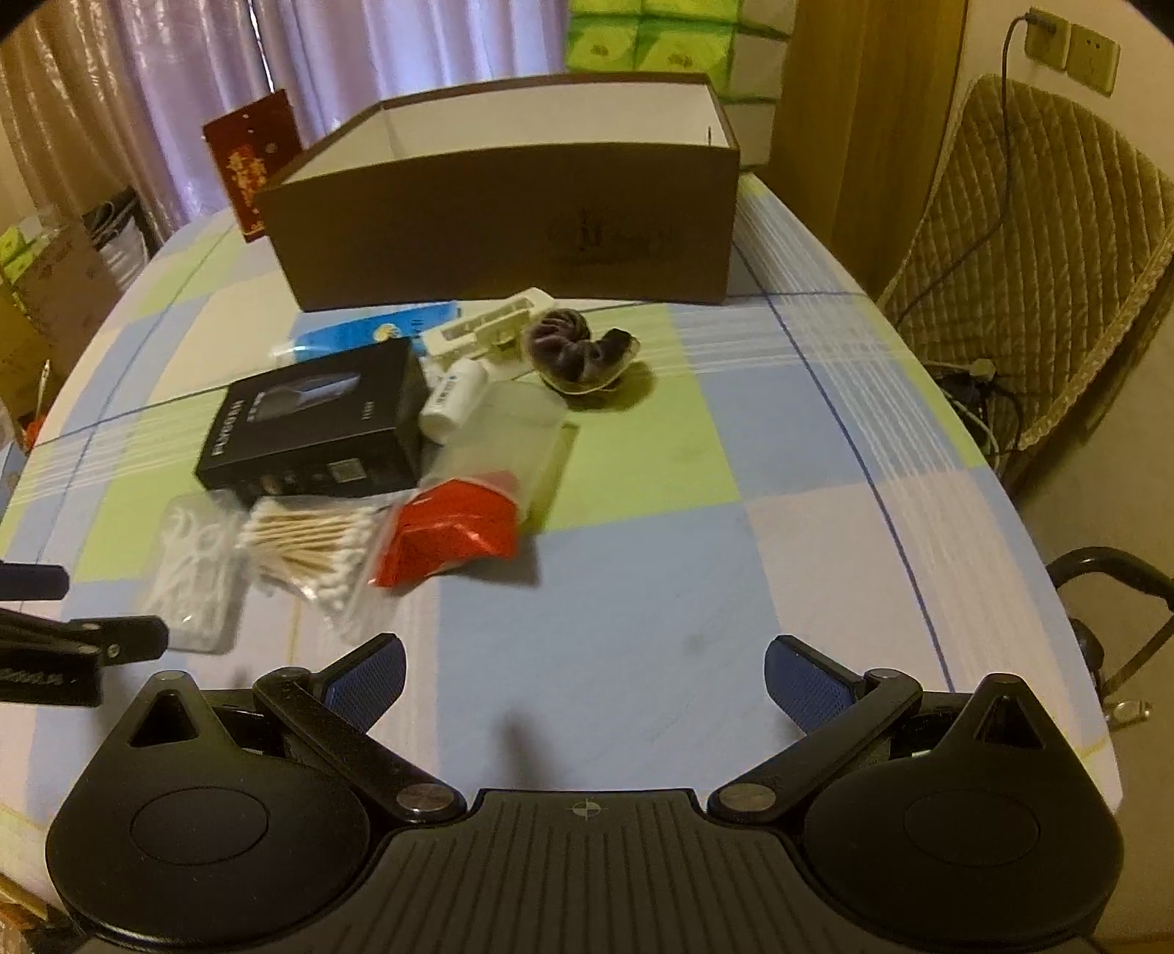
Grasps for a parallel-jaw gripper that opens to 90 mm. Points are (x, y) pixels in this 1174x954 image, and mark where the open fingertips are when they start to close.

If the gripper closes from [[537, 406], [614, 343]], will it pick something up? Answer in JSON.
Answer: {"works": true}

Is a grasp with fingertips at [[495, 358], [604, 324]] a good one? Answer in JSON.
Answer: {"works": false, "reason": "blocked"}

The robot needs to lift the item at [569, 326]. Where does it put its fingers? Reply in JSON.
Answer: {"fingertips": [[529, 401], [594, 333]]}

